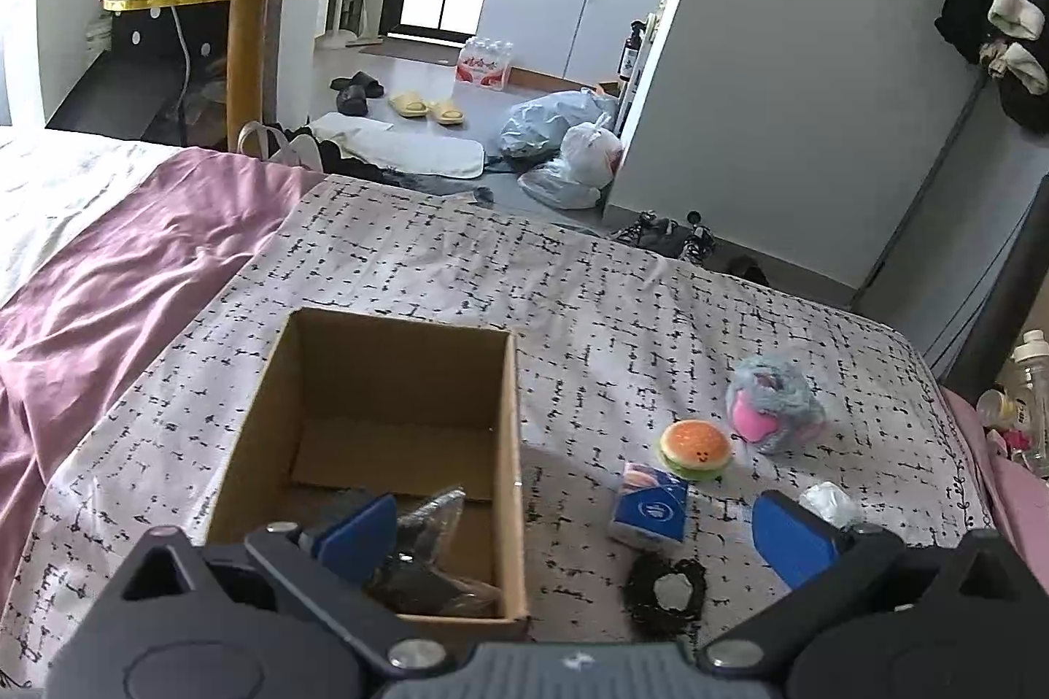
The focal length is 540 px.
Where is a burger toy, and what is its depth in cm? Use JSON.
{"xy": [695, 449], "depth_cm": 41.7}
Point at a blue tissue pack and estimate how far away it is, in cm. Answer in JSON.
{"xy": [650, 511], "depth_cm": 36.5}
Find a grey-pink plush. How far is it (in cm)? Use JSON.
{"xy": [774, 402], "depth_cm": 44.6}
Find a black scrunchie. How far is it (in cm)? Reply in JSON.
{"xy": [668, 590], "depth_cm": 33.2}
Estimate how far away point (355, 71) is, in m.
2.206
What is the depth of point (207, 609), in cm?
5.8
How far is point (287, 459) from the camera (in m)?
0.324
